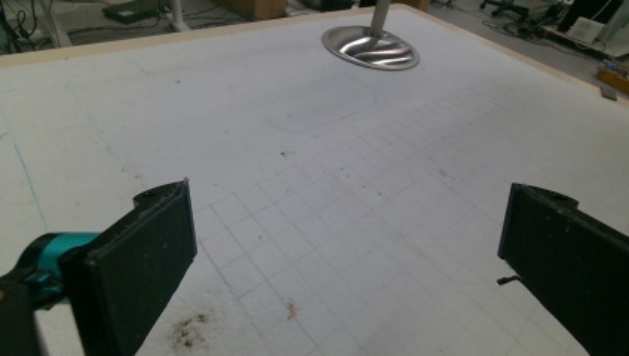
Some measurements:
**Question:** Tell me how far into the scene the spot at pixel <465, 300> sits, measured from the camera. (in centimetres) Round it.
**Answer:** roughly 21 centimetres

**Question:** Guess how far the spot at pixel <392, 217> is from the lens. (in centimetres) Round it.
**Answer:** roughly 25 centimetres

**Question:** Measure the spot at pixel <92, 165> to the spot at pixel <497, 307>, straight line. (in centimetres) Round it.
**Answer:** roughly 31 centimetres

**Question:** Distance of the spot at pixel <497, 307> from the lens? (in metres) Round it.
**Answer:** roughly 0.21 metres

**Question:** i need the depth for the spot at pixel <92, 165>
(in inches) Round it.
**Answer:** roughly 10 inches

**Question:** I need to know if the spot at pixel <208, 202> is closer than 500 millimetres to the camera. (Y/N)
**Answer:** Y

